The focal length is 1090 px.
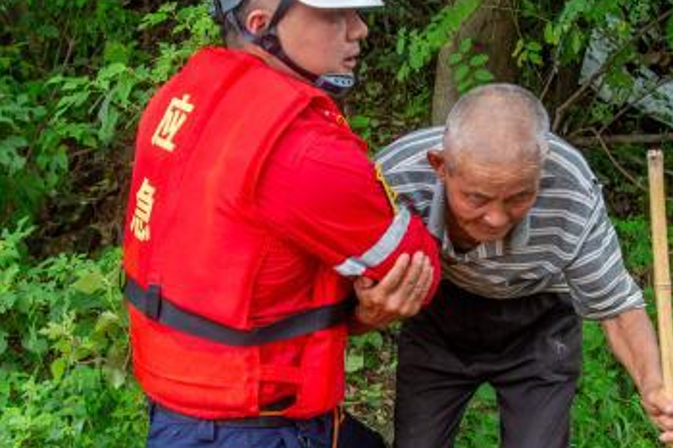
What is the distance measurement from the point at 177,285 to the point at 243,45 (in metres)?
0.62

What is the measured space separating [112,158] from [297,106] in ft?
12.4

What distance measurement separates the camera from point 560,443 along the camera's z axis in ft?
10.1

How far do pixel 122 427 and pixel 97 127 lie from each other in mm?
1267

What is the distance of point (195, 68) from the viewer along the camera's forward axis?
104 inches

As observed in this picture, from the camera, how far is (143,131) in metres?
2.71

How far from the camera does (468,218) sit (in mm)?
2652

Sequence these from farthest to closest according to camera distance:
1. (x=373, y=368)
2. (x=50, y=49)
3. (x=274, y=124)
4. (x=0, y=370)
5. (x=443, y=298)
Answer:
1. (x=50, y=49)
2. (x=373, y=368)
3. (x=0, y=370)
4. (x=443, y=298)
5. (x=274, y=124)

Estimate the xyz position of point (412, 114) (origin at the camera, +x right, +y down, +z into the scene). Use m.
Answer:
(0.40, -0.58, 5.82)

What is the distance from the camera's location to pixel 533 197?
2598mm

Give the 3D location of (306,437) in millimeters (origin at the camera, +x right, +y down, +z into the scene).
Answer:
(-73, 522, 2658)

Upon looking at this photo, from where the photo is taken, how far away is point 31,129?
4.75 metres

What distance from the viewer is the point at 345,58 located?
2.74 meters

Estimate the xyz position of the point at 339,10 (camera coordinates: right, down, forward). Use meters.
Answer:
(0.01, -0.52, 2.68)

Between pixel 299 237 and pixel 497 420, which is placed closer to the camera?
pixel 299 237

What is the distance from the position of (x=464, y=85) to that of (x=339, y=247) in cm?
228

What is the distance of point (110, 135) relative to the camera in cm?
384

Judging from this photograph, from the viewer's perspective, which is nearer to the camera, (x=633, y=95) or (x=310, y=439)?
(x=310, y=439)

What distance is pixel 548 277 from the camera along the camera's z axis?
2942 millimetres

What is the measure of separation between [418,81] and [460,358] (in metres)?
3.13

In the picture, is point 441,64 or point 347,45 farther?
point 441,64

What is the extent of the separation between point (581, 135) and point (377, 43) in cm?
157

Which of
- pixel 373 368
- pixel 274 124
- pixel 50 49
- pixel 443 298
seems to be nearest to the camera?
pixel 274 124
